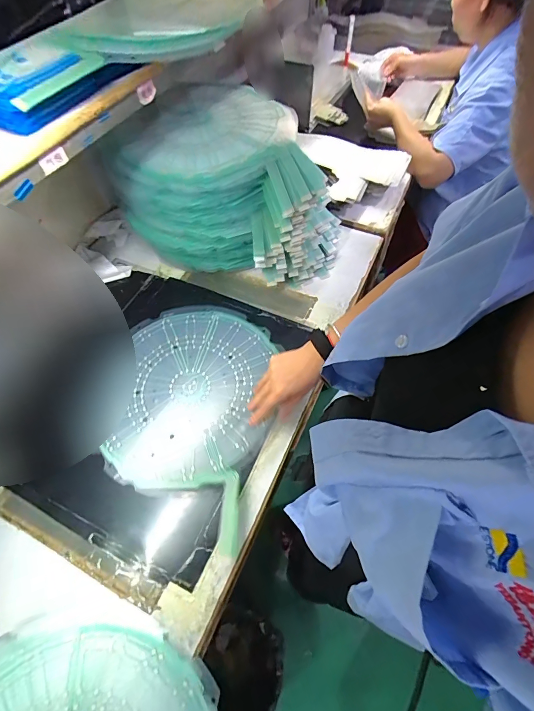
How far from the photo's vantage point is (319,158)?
36.44 inches

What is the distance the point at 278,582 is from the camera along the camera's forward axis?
1.134 metres

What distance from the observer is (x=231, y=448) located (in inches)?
22.00

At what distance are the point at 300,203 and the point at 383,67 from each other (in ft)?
3.056

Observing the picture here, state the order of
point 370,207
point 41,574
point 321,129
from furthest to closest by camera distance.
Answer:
1. point 321,129
2. point 370,207
3. point 41,574

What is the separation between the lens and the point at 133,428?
0.594 metres

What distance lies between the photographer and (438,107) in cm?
111.2

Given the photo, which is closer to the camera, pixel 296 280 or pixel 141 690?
pixel 141 690

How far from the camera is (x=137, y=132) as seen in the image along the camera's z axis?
643 millimetres

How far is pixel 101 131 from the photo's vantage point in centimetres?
45.9

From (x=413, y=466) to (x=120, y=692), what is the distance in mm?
461

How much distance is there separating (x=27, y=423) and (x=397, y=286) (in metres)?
0.768

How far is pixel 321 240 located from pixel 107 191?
492mm

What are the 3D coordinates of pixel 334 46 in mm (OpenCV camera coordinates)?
(250, -1140, 1276)

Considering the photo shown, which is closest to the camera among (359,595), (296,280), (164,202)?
(359,595)

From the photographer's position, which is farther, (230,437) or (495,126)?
(495,126)

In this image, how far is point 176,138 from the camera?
0.653 metres

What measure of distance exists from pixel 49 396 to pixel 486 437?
2.612 ft

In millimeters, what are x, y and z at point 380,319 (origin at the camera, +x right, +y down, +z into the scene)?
(106, -34, 323)

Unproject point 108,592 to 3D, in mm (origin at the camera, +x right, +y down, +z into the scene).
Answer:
(-217, 325, 474)

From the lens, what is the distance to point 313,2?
122.8 cm

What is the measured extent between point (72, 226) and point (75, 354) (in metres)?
0.342

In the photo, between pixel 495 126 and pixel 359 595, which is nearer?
pixel 359 595
